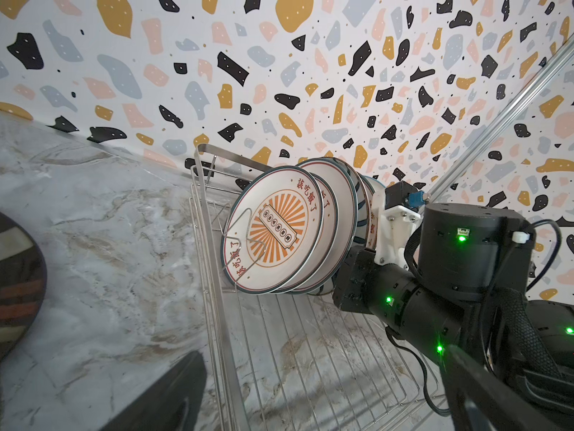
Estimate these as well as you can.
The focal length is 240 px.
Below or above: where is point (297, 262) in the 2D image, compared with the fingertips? above
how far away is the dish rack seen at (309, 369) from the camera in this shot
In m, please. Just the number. 0.337
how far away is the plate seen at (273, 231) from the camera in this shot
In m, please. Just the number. 0.348
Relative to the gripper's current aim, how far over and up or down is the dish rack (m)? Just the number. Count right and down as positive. -0.019, 0.233
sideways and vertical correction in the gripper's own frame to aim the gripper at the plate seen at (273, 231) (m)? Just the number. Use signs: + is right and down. -0.071, 0.077
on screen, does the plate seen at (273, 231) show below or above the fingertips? above
